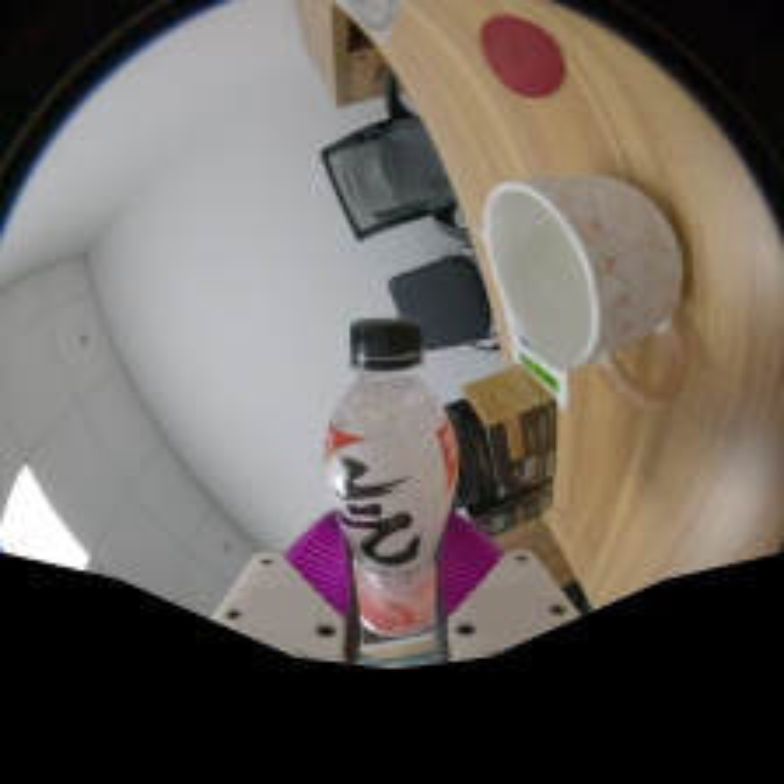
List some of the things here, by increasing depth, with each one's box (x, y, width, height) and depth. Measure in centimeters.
- white ceramic mug: [483, 175, 199, 231]; 8.0 cm
- black cardboard box: [462, 364, 94, 136]; 33.1 cm
- black cardboard box: [466, 480, 87, 56]; 43.3 cm
- black office chair: [322, 70, 147, 172]; 77.9 cm
- black office chair: [388, 256, 112, 94]; 121.1 cm

